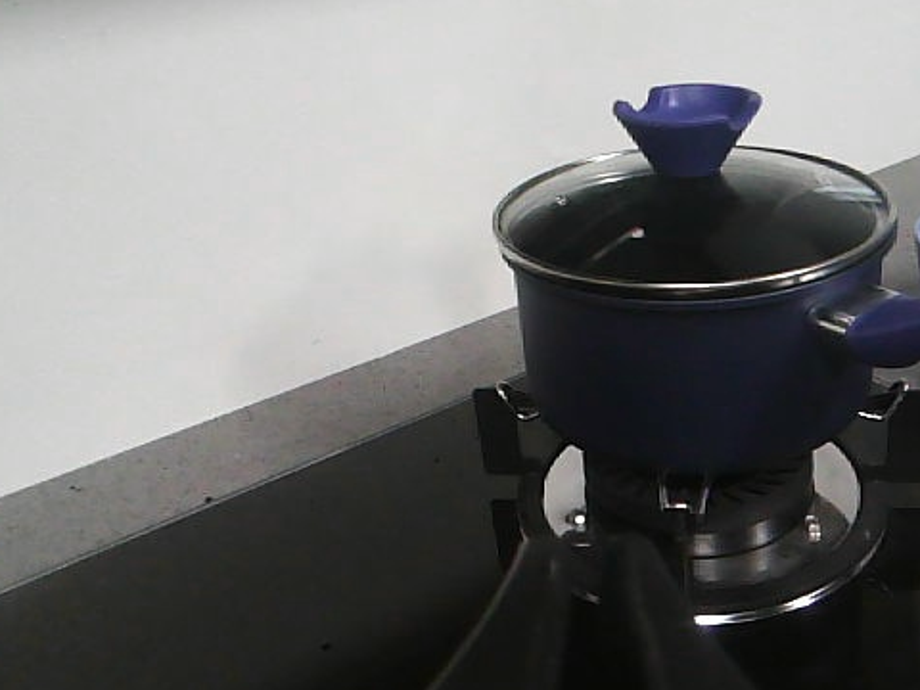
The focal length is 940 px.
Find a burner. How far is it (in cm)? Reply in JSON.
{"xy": [781, 539], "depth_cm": 41.4}
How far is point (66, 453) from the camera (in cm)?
53.7
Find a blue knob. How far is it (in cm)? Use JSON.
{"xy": [687, 127], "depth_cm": 36.2}
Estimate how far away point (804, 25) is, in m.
0.771
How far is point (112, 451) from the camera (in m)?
0.553
